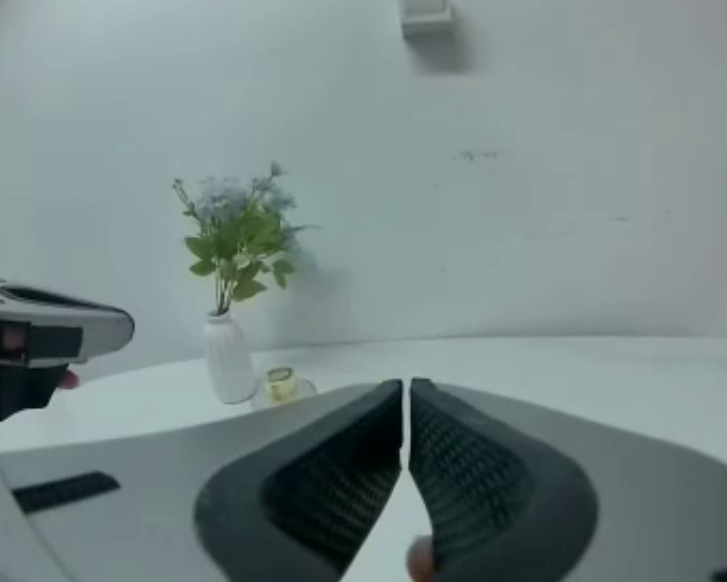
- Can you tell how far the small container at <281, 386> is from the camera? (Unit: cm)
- 31.0 cm
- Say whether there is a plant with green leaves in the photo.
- Yes, there is a plant with green leaves.
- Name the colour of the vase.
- The vase is white.
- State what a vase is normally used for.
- Holding flowers.
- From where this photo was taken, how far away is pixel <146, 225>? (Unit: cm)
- 61.4 cm
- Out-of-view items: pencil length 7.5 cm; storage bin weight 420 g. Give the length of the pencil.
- The pencil is 7.5 cm long.
